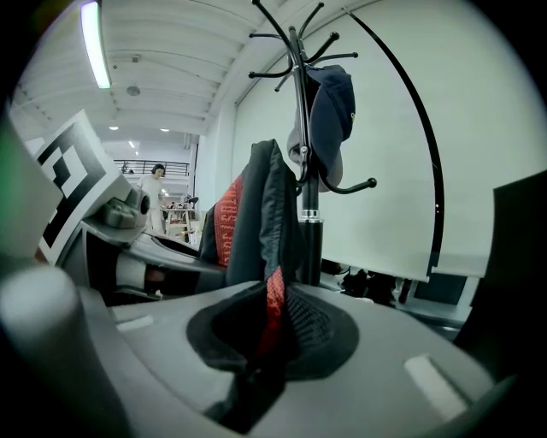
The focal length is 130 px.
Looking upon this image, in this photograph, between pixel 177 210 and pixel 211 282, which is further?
pixel 177 210

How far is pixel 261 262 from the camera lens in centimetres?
10.7

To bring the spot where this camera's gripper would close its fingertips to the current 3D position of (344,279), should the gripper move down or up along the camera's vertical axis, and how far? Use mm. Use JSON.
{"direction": "down", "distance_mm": 406}

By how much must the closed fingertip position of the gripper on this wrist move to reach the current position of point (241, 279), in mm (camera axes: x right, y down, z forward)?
(-22, 0, -2)

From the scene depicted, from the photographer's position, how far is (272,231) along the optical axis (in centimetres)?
10.9

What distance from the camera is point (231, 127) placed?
1.49 meters

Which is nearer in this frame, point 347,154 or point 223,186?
point 347,154

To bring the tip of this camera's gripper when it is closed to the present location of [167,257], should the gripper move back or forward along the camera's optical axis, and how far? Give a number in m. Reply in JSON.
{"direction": "back", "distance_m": 0.033}

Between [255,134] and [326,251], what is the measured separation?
1187 millimetres

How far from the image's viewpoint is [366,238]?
1.546 ft

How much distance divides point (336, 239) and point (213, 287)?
599mm

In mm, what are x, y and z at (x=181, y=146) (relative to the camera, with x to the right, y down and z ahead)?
(-5008, -3816, 5534)

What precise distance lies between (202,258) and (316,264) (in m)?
0.18

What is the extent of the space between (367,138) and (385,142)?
0.08 metres

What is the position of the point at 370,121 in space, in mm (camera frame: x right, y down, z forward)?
(418, -424, 409)

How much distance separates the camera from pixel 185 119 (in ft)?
6.28

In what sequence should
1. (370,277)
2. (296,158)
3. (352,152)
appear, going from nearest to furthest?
(296,158) < (352,152) < (370,277)

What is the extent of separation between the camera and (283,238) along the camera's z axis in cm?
10.8

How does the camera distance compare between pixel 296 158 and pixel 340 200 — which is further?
pixel 340 200

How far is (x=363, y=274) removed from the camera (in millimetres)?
731

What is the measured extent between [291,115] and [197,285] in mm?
1051

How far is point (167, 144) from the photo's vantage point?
16.545 ft

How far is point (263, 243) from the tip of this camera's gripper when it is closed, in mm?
32

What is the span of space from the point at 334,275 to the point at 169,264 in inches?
56.33

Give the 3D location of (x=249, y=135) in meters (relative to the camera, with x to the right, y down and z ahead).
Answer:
(-0.261, -0.859, 1.207)

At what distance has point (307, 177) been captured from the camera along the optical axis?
22.1 centimetres

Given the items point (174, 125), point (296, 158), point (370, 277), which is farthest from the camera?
point (174, 125)
